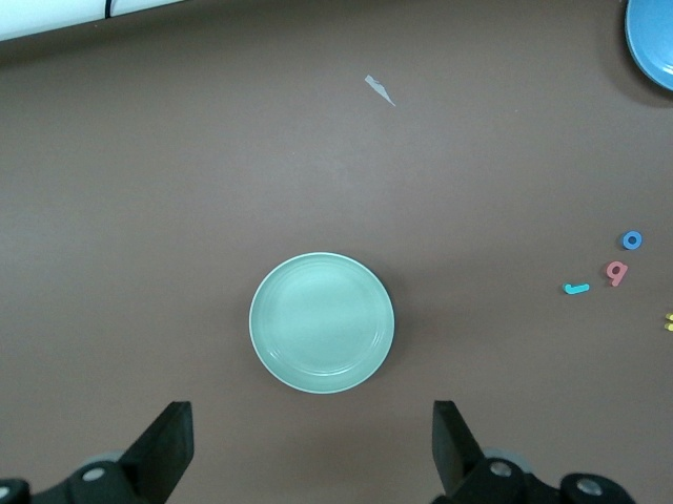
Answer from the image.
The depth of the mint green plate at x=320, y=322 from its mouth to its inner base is 0.019 m.
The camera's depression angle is 84°.
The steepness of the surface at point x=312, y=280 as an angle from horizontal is 2°.
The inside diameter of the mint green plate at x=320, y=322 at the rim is 0.186 m.
